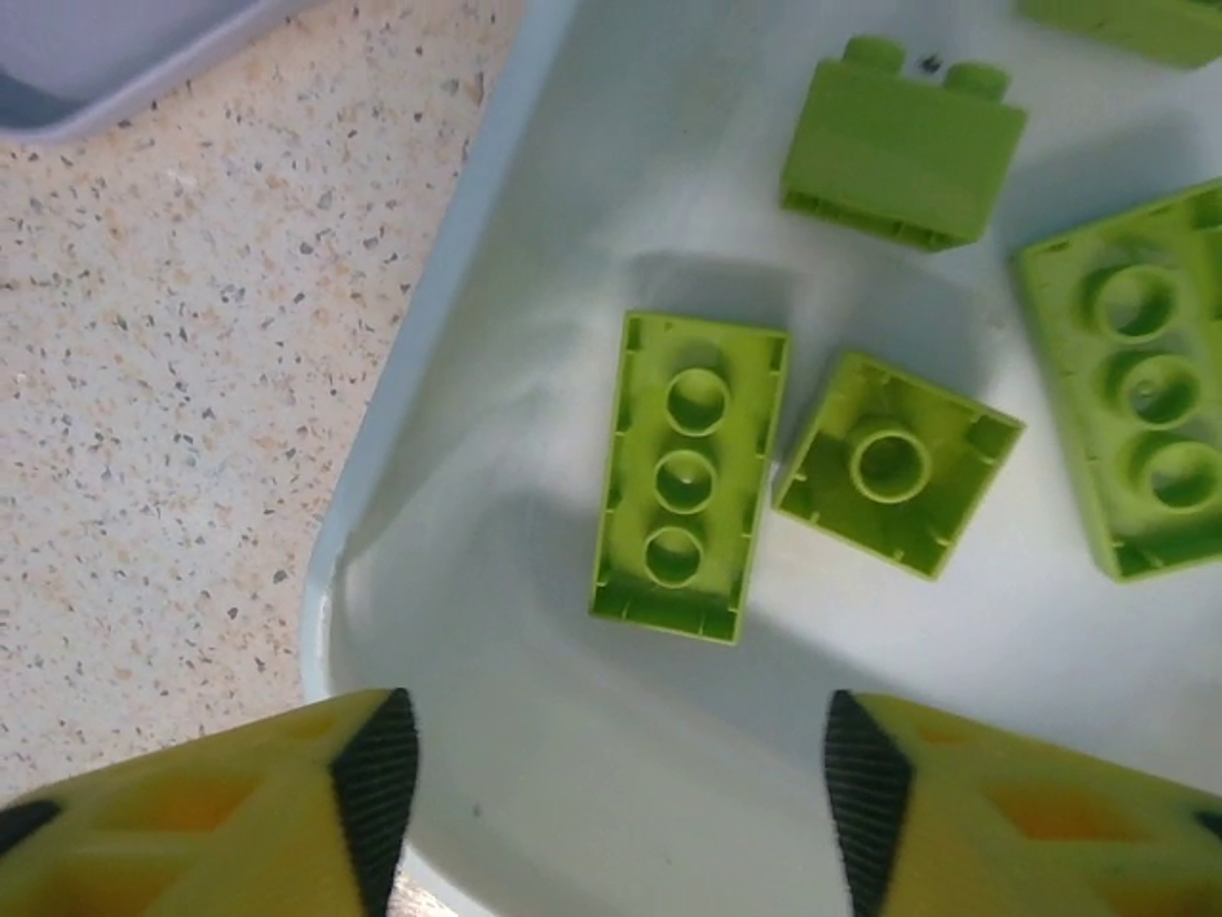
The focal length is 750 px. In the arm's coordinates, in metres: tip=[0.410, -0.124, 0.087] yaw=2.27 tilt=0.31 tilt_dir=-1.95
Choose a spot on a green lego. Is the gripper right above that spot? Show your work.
Green lego: at (697, 396)
Where the gripper would land: (667, 568)
Offset right in the picture ~ 0.006 m
Offset up in the picture ~ 0.035 m
Picture right, in the arm's axes = (cos(yaw), sin(yaw)) = (cos(2.27), sin(2.27)) = (-0.644, 0.765)
Picture up, in the arm's axes = (-sin(yaw), cos(yaw)) = (-0.765, -0.644)
Move = offset right * picture right + offset up * picture up = 0.006 * (-0.644, 0.765) + 0.035 * (-0.765, -0.644) = (-0.031, -0.018) m
Target = tip + move = (0.410, -0.124) + (-0.031, -0.018) = (0.379, -0.142) m
Distance to move = sqrt((-0.031)**2 + (-0.018)**2) = 0.036 m
Lined up (within 0.02 m)? 0.036 >= 0.02, so no
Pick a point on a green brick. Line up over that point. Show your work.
Green brick: at (1177, 33)
Where the gripper would land: (667, 568)
Offset right in the picture ~ 0.079 m
Offset up in the picture ~ 0.094 m
Picture right, in the arm's axes = (cos(yaw), sin(yaw)) = (cos(2.27), sin(2.27)) = (-0.644, 0.765)
Picture up, in the arm's axes = (-sin(yaw), cos(yaw)) = (-0.765, -0.644)
Move = offset right * picture right + offset up * picture up = 0.079 * (-0.644, 0.765) + 0.094 * (-0.765, -0.644) = (-0.123, 0.000) m
Target = tip + move = (0.410, -0.124) + (-0.123, 0.000) = (0.287, -0.124) m
Distance to move = sqrt((-0.123)**2 + 0.000**2) = 0.123 m
Lined up before moving (within 0.02 m)? 0.123 >= 0.02, so no
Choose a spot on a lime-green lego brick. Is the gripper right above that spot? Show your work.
Lime-green lego brick: at (898, 157)
Where the gripper would land: (667, 568)
Offset right in the picture ~ 0.036 m
Offset up in the picture ~ 0.074 m
Picture right, in the arm's axes = (cos(yaw), sin(yaw)) = (cos(2.27), sin(2.27)) = (-0.644, 0.765)
Picture up, in the arm's axes = (-sin(yaw), cos(yaw)) = (-0.765, -0.644)
Move = offset right * picture right + offset up * picture up = 0.036 * (-0.644, 0.765) + 0.074 * (-0.765, -0.644) = (-0.080, -0.020) m
Target = tip + move = (0.410, -0.124) + (-0.080, -0.020) = (0.330, -0.144) m
Distance to move = sqrt((-0.080)**2 + (-0.020)**2) = 0.082 m
Lined up (within 0.02 m)? 0.082 >= 0.02, so no
